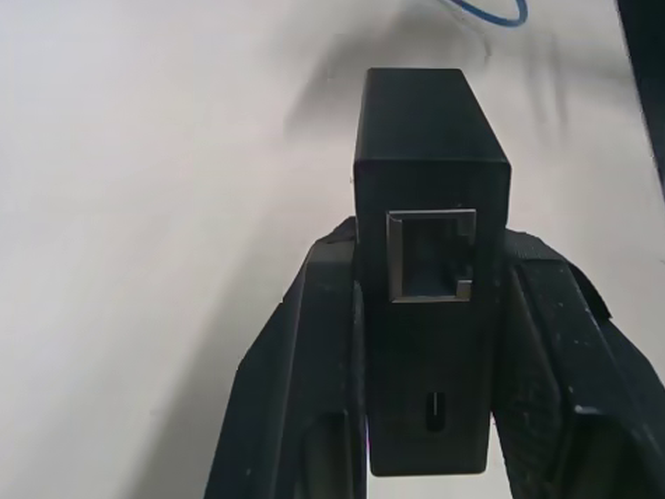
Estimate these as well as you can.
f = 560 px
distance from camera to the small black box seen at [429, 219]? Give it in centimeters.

7.2 cm

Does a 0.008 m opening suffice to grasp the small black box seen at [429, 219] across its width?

No

